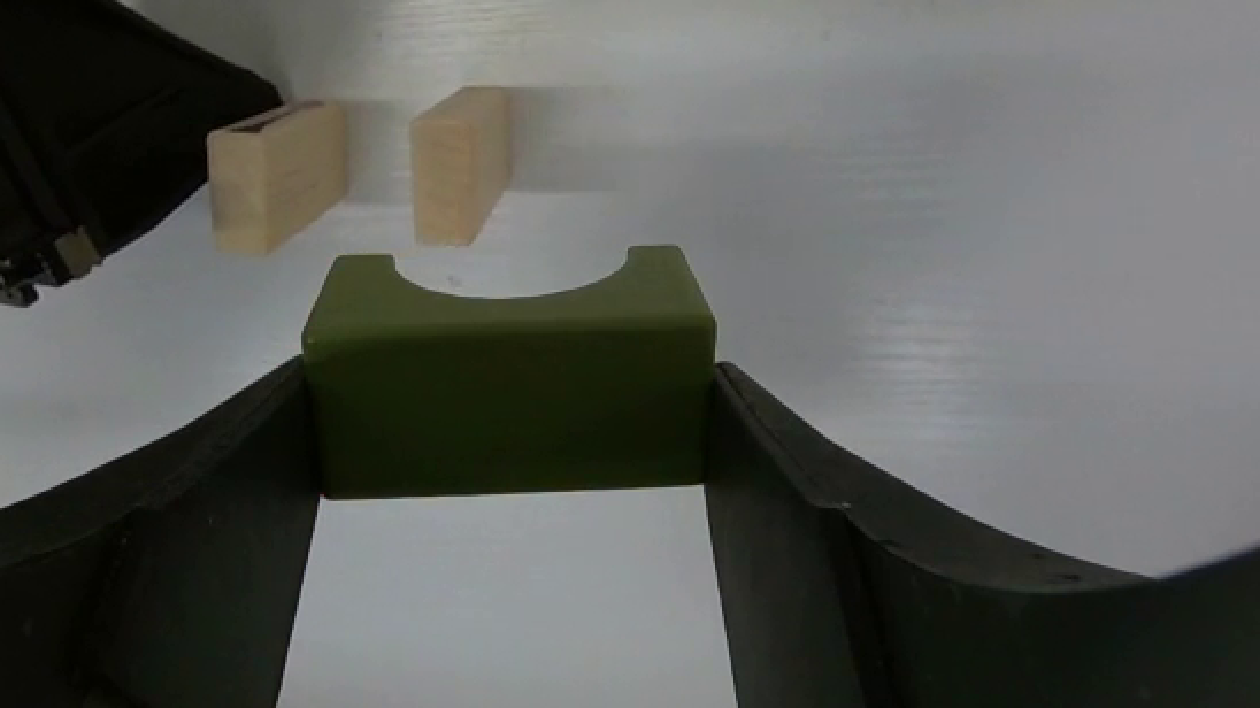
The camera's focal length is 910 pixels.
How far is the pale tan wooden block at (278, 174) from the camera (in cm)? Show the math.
Physical size: about 3.2 cm
Opposite edges: (275, 111), (283, 239)
Size in pixels = sqrt((283 - 275)^2 + (239 - 111)^2) = 128 px
Distance from the camera = focal length * physical size / size in pixels = 910 * 3.2 / 128 = 22.8 cm
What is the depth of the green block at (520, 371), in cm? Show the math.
Physical size: about 5.9 cm
Opposite edges: (307, 378), (711, 366)
Size in pixels = sqrt((711 - 307)^2 + (378 - 366)^2) = 404 px
Distance from the camera = focal length * physical size / size in pixels = 910 * 5.9 / 404 = 13.3 cm
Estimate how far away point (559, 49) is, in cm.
25.2
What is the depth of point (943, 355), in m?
0.269
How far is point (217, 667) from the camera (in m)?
0.098
